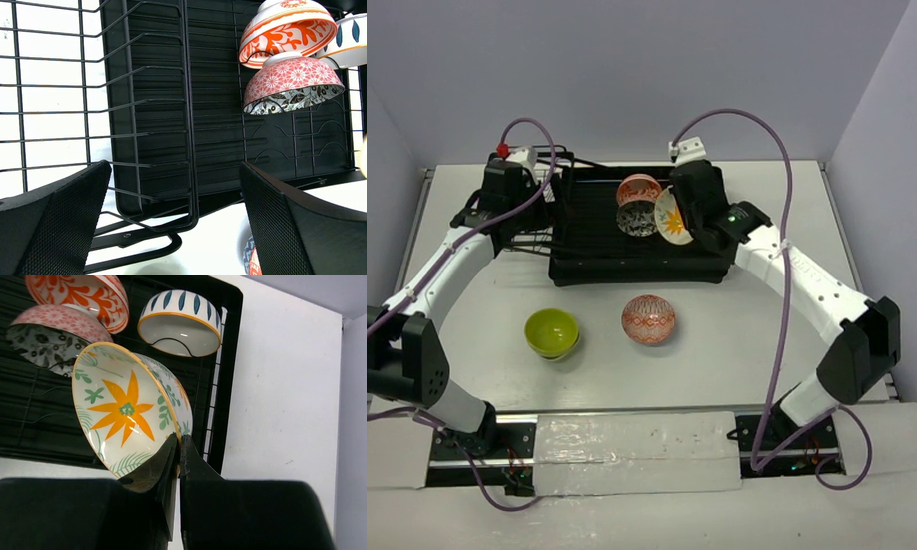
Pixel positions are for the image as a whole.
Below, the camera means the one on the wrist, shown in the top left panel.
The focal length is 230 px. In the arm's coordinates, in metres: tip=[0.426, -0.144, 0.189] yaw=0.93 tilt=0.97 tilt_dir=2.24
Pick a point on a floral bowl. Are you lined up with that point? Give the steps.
Floral bowl: pixel (292, 80)
Spot straight below the gripper: (137, 156)
Error right in the image ≈ 0.141 m
Error up in the image ≈ 0.084 m
Image right, in the arm's axes = (cos(yaw), sin(yaw)) = (cos(0.93), sin(0.93)) = (0.598, 0.802)
Image up, in the arm's axes = (-sin(yaw), cos(yaw)) = (-0.802, 0.598)
Move = error right × image right + error up × image up = 0.141 × (0.598, 0.802) + 0.084 × (-0.802, 0.598) = (0.017, 0.163) m
New position = tip + move = (0.426, -0.144) + (0.017, 0.163) = (0.443, 0.019) m
Length of the move = √(0.017² + 0.163²) = 0.164 m
Lined up (within 0.02 m)? 0.164 ≥ 0.02, so no
